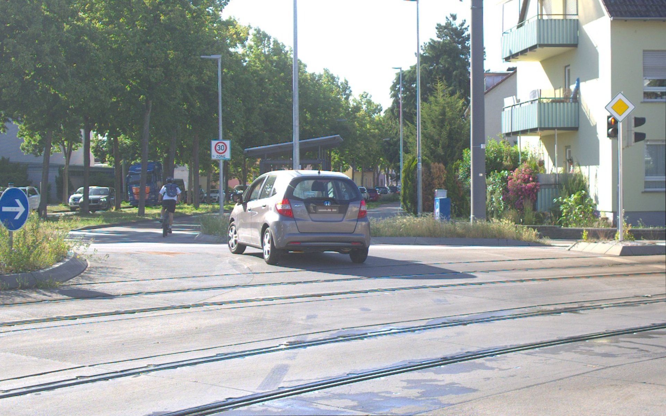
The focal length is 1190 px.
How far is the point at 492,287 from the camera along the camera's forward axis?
52.8 feet

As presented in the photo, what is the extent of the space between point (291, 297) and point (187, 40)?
38.6 metres

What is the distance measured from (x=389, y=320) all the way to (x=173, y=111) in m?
45.3

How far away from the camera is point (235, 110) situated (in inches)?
2475

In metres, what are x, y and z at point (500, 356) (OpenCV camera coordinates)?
(1.45, 1.29, 10.13)

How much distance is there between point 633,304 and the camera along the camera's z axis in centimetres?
1395

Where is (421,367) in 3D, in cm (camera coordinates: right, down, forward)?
(73, 130, 948)

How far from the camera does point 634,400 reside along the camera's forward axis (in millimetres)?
8243

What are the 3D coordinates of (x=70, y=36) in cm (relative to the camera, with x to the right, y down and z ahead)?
(-984, -628, 4490)

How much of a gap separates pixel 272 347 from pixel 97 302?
4134 mm

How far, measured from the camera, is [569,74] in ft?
136

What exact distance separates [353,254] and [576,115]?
72.5 ft

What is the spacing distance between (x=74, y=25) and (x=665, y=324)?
3835cm

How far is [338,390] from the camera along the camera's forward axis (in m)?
8.56

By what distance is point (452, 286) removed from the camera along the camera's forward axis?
16123 mm

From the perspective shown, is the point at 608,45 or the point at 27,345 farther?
the point at 608,45

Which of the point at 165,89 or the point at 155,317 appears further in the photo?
the point at 165,89

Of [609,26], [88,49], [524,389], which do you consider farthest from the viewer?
[88,49]

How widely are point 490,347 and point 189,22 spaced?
4244cm

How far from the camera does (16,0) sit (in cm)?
4379

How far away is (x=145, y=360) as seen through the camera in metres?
9.83

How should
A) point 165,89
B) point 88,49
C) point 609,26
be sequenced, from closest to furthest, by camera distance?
point 609,26 < point 88,49 < point 165,89

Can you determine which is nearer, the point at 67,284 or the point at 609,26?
the point at 67,284
